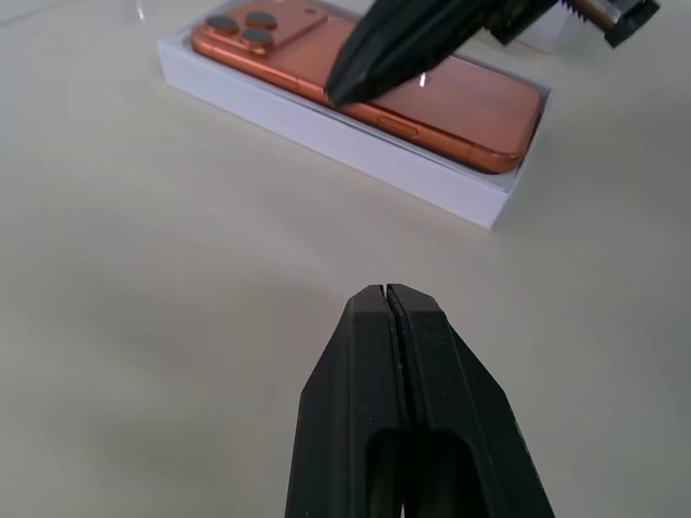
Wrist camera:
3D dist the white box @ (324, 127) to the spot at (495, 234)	0.088 metres
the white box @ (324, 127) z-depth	0.187 metres
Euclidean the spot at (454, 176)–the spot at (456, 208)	0.019 metres
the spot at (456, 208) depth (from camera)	0.185 metres
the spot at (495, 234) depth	0.186 metres
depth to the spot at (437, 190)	0.182 metres
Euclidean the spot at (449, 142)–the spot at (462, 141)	0.005 metres
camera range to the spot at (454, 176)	0.171 metres
